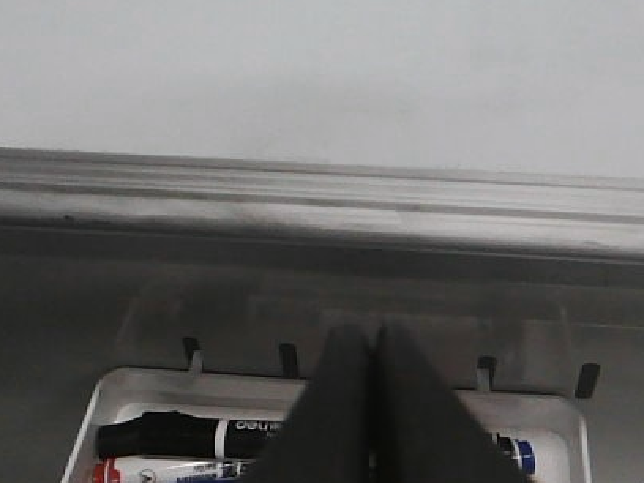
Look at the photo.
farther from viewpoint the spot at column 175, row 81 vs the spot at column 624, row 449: The spot at column 624, row 449.
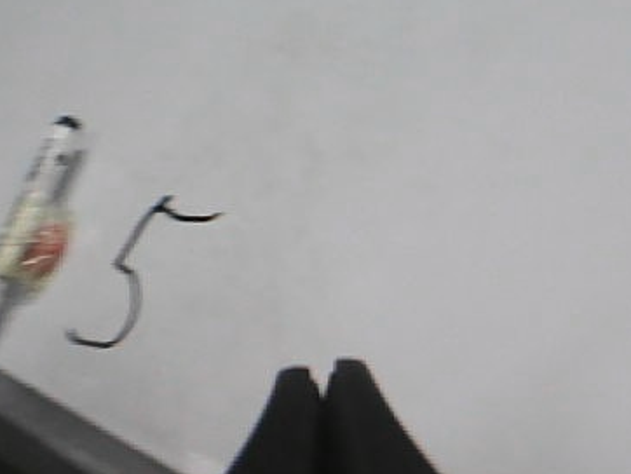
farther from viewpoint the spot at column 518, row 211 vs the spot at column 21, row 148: The spot at column 21, row 148.
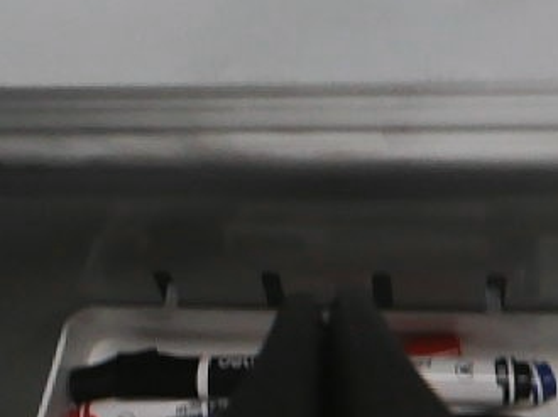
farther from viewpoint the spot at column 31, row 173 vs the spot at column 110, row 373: The spot at column 110, row 373.
